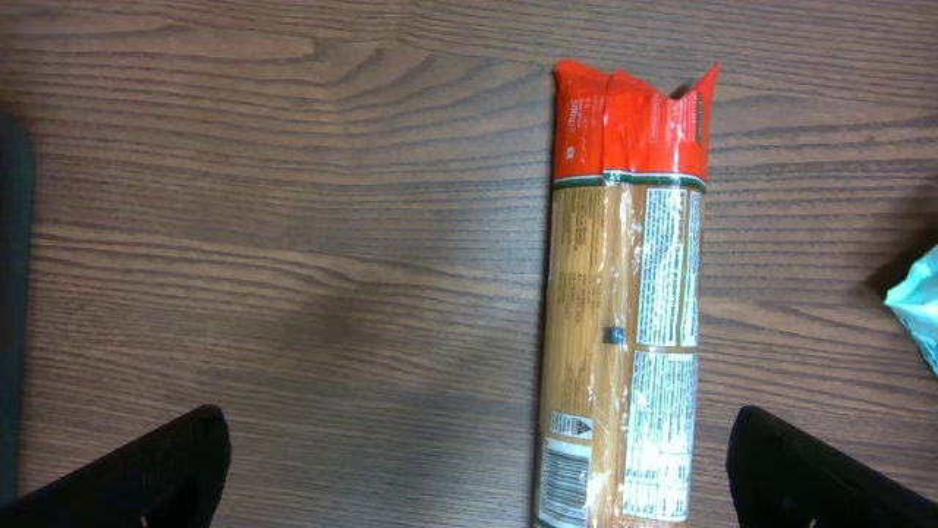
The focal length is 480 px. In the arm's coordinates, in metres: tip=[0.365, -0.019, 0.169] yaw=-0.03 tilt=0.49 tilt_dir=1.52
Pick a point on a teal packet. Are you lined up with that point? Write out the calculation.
Teal packet: at (913, 295)
Where the gripper would land: (467, 334)
Error right in the picture ≈ 0.243 m
Error up in the picture ≈ 0.024 m
Picture right, in the arm's axes = (cos(yaw), sin(yaw)) = (cos(-0.03), sin(-0.03)) = (1.000, -0.030)
Picture up, in the arm's axes = (-sin(yaw), cos(yaw)) = (0.030, 1.000)
Move = error right * picture right + error up * picture up = 0.243 * (1.000, -0.030) + 0.024 * (0.030, 1.000) = (0.244, 0.017) m
New position = tip + move = (0.365, -0.019) + (0.244, 0.017) = (0.609, -0.002) m
Distance to move = sqrt(0.244^2 + 0.017^2) = 0.245 m
Lined up (within 0.02 m)? 0.245 >= 0.02, so no
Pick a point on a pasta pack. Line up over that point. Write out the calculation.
Pasta pack: at (633, 132)
Where the gripper would land: (467, 334)
Error right in the picture ≈ 0.081 m
Error up in the picture ≈ 0.103 m
Picture right, in the arm's axes = (cos(yaw), sin(yaw)) = (cos(-0.03), sin(-0.03)) = (1.000, -0.030)
Picture up, in the arm's axes = (-sin(yaw), cos(yaw)) = (0.030, 1.000)
Move = error right * picture right + error up * picture up = 0.081 * (1.000, -0.030) + 0.103 * (0.030, 1.000) = (0.084, 0.101) m
New position = tip + move = (0.365, -0.019) + (0.084, 0.101) = (0.449, 0.082) m
Distance to move = sqrt(0.084^2 + 0.101^2) = 0.131 m
Lined up before moving (within 0.02 m)? 0.131 >= 0.02, so no
